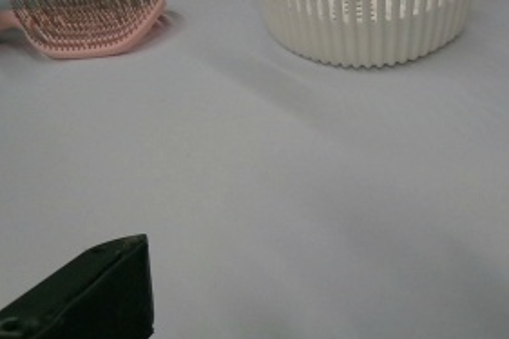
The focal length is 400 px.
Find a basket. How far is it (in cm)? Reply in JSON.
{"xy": [364, 28], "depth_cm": 22.2}
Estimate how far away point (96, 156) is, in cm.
23.4
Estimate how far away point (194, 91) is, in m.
0.259
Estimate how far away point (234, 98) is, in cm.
24.6
